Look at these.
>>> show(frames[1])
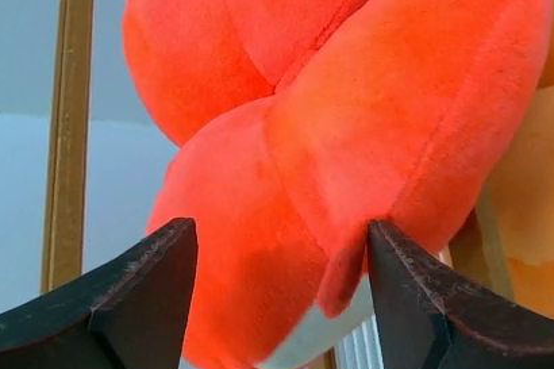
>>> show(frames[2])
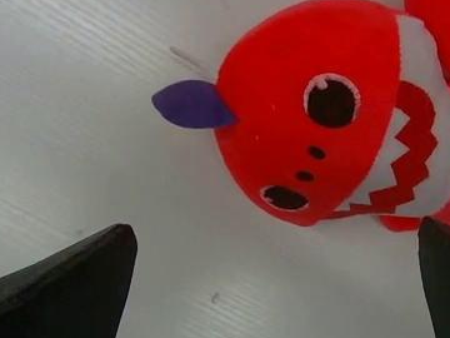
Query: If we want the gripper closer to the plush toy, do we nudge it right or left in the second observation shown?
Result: right
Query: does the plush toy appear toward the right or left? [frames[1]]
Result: right
